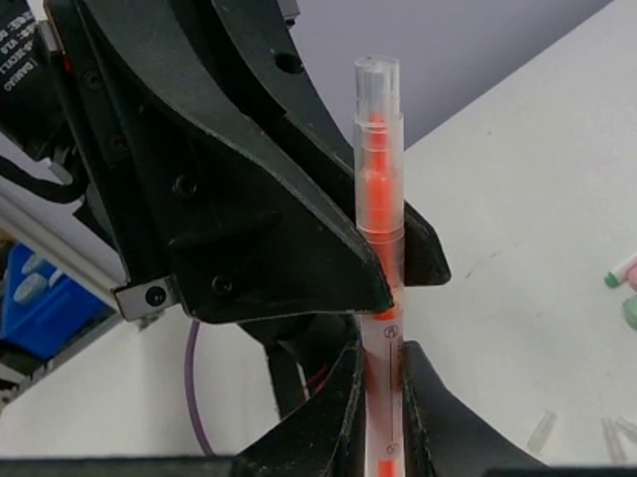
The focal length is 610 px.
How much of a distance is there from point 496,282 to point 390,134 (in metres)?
0.485

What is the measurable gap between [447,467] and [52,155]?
242mm

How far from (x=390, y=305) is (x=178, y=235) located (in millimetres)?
72

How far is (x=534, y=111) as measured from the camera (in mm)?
695

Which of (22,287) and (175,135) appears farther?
(22,287)

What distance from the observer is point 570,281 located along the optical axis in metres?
0.515

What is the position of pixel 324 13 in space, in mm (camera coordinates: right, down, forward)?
(9, -268, 733)

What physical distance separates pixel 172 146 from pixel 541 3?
0.742 metres

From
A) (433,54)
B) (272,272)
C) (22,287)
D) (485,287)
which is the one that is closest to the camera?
(272,272)

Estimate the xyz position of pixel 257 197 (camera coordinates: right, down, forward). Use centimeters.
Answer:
(-1.4, -1.0, 14.7)

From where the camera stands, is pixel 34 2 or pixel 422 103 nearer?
pixel 34 2

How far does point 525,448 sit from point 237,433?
1.041 ft

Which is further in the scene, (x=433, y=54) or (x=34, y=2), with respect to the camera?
(x=433, y=54)

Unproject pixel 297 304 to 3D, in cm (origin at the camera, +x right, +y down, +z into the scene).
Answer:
(-0.5, 1.6, 15.1)

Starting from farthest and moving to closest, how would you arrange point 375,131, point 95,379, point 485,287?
point 95,379 → point 485,287 → point 375,131

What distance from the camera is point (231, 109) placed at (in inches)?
6.00

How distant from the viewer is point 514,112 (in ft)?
2.353

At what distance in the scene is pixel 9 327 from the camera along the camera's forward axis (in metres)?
1.108

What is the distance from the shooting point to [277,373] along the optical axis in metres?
0.642

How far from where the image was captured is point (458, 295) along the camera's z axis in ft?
1.919

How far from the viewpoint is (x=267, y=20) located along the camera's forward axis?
0.590ft

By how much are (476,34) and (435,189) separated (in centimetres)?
23.0

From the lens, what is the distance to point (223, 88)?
0.183 m
